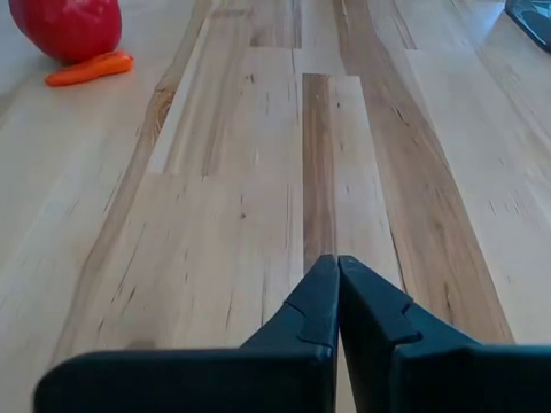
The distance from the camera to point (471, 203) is 19.5 centimetres.
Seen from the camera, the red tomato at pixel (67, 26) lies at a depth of 25.0 centimetres.
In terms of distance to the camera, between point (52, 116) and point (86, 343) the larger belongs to point (52, 116).
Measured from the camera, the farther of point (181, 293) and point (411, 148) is point (411, 148).
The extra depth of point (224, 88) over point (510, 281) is 10.5 centimetres.
